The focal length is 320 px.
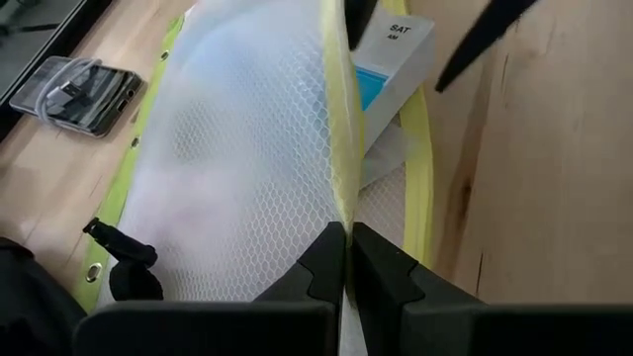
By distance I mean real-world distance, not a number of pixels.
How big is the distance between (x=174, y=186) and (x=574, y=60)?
248 mm

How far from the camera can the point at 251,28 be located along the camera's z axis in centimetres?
19.2

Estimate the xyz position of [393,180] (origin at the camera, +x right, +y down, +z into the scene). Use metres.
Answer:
(0.040, 0.000, 0.174)

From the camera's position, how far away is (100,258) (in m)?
0.23

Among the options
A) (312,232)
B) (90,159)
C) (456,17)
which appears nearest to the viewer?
(312,232)

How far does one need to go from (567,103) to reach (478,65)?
0.175ft

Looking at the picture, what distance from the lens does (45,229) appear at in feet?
0.88

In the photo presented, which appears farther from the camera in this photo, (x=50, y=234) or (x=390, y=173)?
(x=50, y=234)

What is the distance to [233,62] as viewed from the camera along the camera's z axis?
19.8 cm

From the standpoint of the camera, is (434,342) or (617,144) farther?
(617,144)

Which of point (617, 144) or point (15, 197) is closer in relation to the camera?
point (617, 144)

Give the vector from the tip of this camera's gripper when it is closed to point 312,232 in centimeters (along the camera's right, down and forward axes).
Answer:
(-1.3, 0.5, 3.6)

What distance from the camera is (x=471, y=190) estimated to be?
0.540ft

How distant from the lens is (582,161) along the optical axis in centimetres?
15.3

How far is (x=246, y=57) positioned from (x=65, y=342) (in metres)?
0.18

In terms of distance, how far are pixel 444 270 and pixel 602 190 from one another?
80mm

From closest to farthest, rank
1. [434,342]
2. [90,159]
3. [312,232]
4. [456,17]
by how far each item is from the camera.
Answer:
[434,342] < [312,232] < [456,17] < [90,159]

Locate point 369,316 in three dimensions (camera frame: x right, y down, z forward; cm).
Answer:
(1.3, 3.4, 7.9)

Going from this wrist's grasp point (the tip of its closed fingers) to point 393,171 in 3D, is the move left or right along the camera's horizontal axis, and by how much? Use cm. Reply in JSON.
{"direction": "right", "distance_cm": 3.1}

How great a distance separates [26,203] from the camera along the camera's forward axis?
294 millimetres

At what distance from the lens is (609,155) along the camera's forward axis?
15.0 centimetres

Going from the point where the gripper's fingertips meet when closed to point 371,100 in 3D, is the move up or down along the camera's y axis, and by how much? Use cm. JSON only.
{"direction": "up", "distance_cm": 6.1}

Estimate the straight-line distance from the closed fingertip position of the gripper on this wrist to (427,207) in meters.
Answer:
0.07

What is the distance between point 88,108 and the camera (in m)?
0.31

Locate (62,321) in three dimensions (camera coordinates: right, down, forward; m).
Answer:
(-0.143, 0.079, 0.177)

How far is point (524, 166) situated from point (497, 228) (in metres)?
0.04

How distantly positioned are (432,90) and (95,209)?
0.27m
